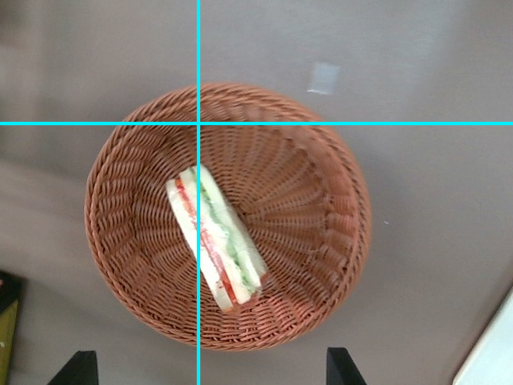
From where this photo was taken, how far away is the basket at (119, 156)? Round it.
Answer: 0.39 meters.
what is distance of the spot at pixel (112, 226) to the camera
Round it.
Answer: 0.42 meters.
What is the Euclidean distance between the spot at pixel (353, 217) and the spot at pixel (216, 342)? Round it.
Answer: 0.21 meters.
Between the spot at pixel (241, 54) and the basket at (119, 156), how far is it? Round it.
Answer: 0.16 meters.
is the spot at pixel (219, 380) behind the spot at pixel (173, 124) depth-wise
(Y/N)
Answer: Y.
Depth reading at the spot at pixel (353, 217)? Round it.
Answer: 0.40 meters.
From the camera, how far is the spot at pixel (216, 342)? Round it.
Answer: 0.44 meters.
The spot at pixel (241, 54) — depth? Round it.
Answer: 0.40 meters.
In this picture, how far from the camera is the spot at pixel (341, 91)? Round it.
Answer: 0.41 meters.
